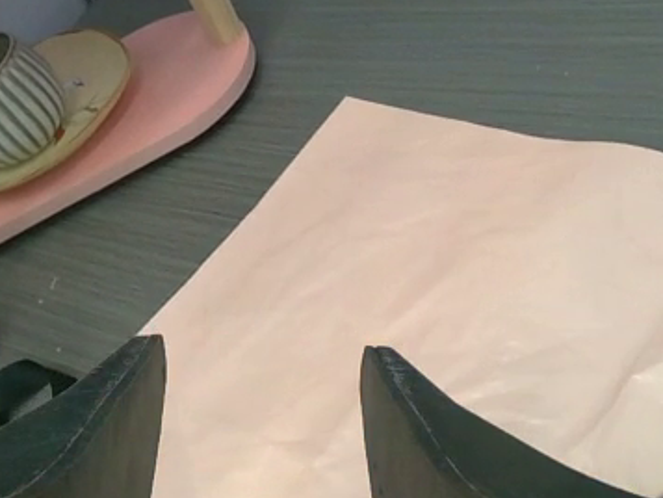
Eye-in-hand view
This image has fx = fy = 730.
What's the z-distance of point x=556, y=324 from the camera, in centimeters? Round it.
Roughly 39 centimeters from the viewpoint.
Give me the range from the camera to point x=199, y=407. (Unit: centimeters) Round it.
It's about 42 centimeters away.
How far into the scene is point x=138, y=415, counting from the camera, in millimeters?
The camera is 120 millimeters from point x=138, y=415.
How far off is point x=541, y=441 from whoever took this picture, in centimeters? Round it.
About 35 centimeters from the camera.
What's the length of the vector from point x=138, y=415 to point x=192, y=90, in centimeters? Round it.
Approximately 50 centimeters.
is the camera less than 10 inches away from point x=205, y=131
Nope
